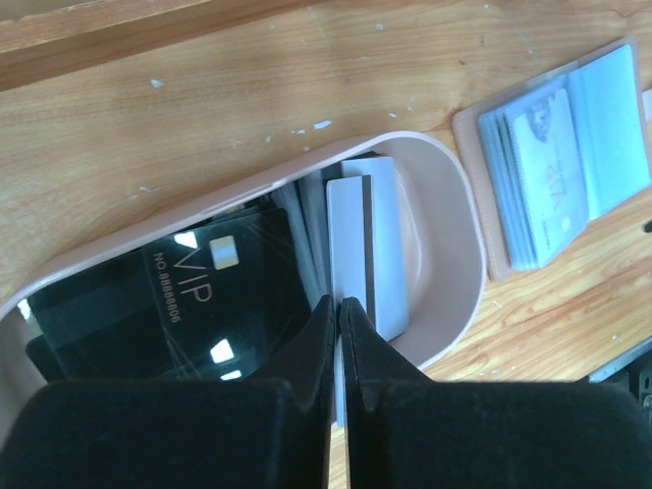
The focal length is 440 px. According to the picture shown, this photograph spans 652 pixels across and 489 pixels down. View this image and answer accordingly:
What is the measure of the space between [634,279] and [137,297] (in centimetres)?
35.4

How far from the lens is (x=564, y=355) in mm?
307

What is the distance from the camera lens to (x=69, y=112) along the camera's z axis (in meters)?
0.159

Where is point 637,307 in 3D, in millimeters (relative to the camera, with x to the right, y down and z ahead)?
(249, 50, 338)

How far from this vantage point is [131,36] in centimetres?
13.7

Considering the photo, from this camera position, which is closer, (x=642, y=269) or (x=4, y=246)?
(x=4, y=246)

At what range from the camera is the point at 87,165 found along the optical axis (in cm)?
16.4

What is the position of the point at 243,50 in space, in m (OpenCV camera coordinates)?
(-0.033, -0.079, 0.181)

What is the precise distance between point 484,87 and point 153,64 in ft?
0.550

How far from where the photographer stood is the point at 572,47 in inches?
10.32

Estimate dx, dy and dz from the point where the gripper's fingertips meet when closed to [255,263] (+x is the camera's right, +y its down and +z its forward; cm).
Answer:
(-3.2, -1.3, 1.8)

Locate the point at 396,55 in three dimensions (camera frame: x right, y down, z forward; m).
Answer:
(0.034, -0.091, 0.211)

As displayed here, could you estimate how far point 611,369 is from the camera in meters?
0.338

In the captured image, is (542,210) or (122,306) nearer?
(122,306)

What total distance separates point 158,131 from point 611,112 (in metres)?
0.267

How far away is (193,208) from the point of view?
151mm

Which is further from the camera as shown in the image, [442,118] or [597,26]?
[597,26]

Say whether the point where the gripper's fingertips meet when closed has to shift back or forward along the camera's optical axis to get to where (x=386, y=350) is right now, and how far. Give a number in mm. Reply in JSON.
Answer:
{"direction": "back", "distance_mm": 55}

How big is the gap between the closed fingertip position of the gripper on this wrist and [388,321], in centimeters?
6.5

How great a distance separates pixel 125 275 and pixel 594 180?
27.3 cm

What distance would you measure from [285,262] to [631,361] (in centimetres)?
33.2

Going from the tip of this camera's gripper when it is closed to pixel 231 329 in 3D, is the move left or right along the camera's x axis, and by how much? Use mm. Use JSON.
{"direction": "left", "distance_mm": 40}

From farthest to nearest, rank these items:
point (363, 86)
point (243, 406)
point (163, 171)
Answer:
point (363, 86), point (163, 171), point (243, 406)

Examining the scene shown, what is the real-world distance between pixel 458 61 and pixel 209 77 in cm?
13.0

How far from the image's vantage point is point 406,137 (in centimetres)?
16.9

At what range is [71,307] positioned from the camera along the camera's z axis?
0.138 meters

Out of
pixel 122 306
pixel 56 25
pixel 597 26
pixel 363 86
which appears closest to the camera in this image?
pixel 56 25
